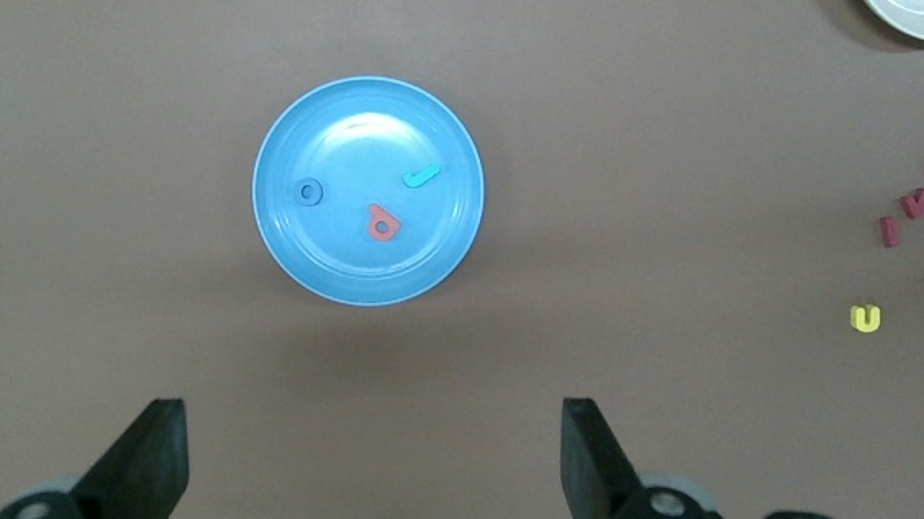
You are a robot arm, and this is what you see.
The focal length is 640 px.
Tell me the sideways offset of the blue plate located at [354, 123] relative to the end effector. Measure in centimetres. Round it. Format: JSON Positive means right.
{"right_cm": -4}
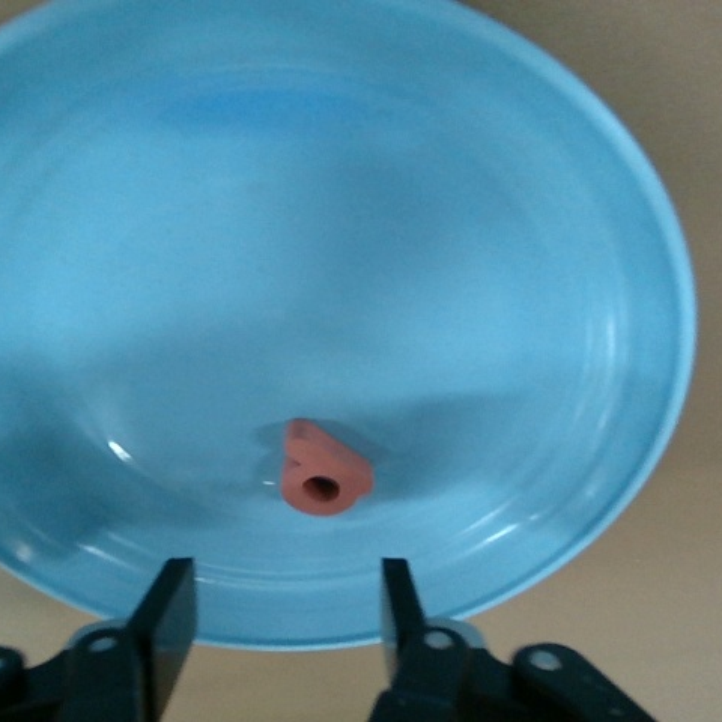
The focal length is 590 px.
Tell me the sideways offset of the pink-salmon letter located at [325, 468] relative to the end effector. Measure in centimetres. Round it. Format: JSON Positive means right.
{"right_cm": 1}
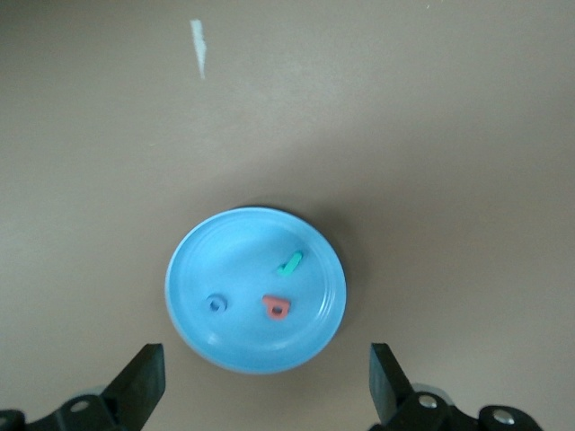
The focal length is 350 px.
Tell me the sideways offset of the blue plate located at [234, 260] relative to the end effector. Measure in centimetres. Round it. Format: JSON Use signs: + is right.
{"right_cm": -5}
